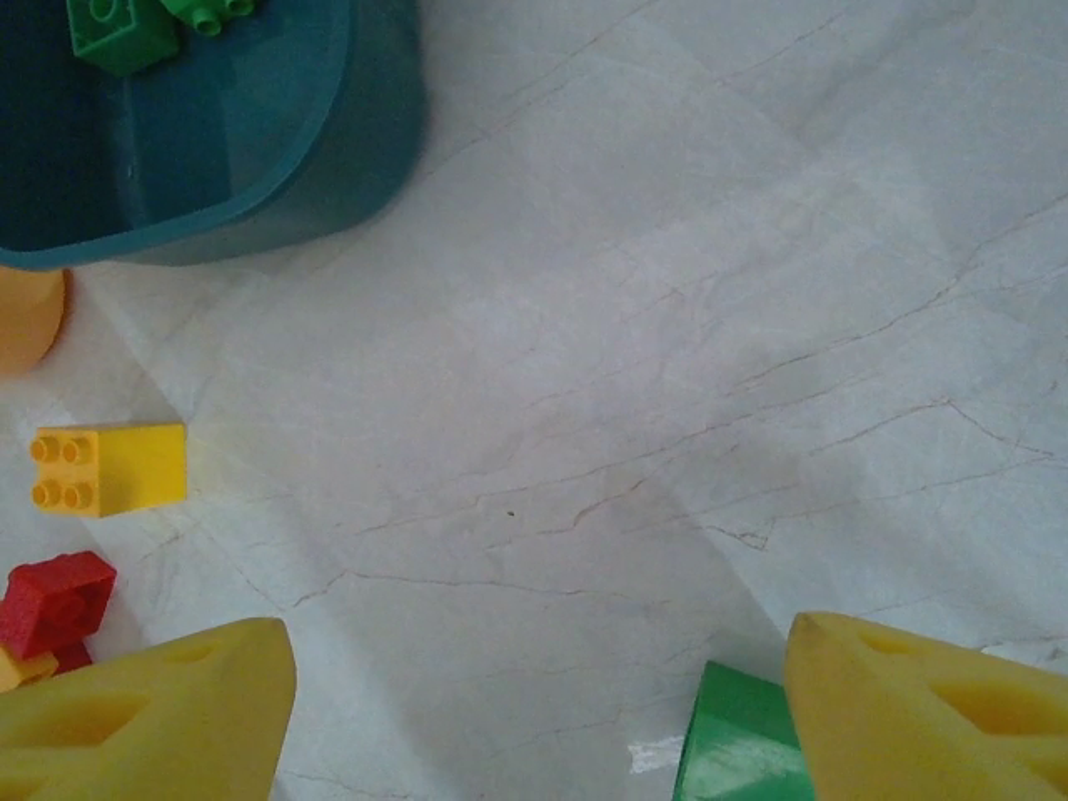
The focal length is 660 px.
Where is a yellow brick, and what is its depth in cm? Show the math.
Pixel: (97, 471)
Endpoints: (107, 425), (110, 514)
Apparent size = sqrt((110 - 107)^2 + (514 - 425)^2) = 89 px
Actual size: about 3.2 cm
Depth = focal length * actual size / apparent size = 660 * 3.2 / 89 = 23.7 cm
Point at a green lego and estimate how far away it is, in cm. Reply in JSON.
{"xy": [117, 34], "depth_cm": 23.7}
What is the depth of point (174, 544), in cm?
27.0
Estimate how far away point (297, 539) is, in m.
0.249
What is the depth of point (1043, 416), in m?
0.169
